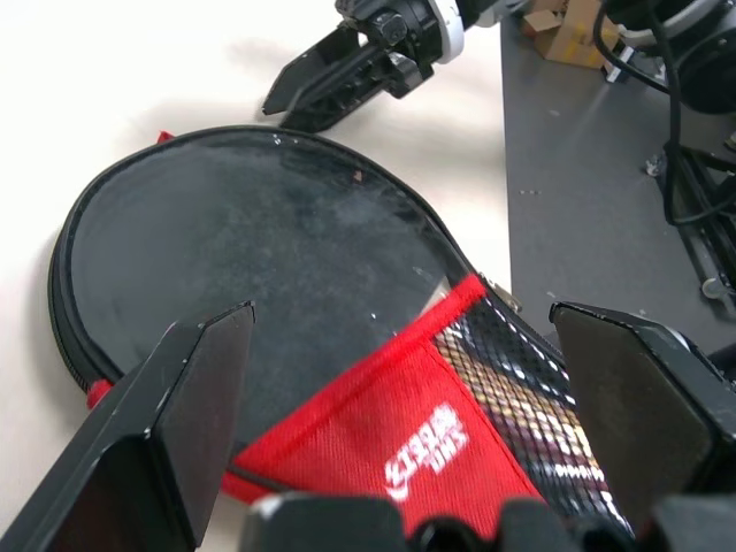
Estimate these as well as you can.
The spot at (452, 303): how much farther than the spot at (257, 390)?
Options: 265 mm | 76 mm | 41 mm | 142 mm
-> 41 mm
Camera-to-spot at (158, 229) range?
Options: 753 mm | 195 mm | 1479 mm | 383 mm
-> 195 mm
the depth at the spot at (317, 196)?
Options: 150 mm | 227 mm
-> 227 mm
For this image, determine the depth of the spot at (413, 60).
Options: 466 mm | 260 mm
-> 260 mm
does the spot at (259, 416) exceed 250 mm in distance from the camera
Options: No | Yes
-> No
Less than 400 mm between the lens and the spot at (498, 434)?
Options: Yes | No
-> Yes
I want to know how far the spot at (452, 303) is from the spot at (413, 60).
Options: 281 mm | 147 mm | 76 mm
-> 147 mm
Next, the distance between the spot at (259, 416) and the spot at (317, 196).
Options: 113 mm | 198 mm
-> 113 mm
